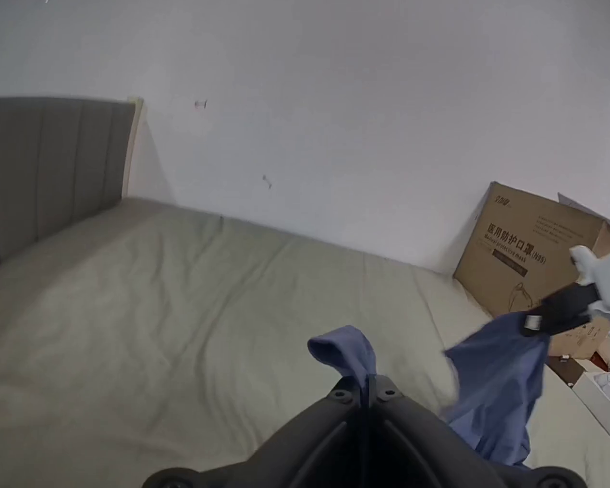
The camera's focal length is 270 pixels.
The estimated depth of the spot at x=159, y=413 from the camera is twenty-seven centimetres.
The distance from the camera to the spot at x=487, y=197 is one hundred three centimetres.
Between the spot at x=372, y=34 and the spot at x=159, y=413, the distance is one hundred twenty-one centimetres.
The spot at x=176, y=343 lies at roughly forty centimetres from the camera.
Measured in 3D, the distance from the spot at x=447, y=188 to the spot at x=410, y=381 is eighty-eight centimetres.
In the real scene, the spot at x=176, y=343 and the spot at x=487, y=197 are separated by one hundred twenty-seven centimetres, point to point.
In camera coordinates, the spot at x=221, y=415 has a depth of thirty centimetres.
